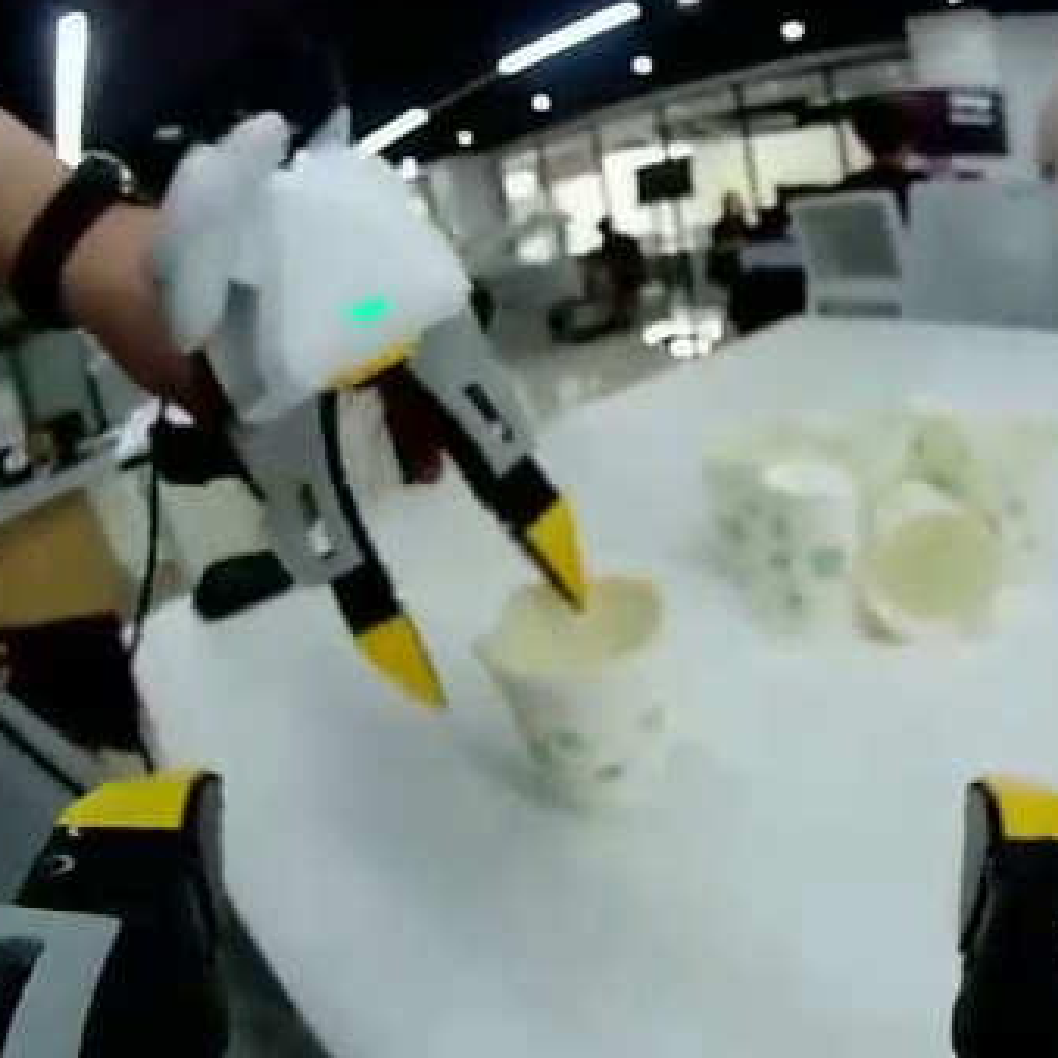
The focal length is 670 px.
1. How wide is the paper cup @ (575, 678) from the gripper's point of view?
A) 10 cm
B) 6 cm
B) 6 cm
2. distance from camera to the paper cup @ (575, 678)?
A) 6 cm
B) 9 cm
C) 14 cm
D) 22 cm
D) 22 cm
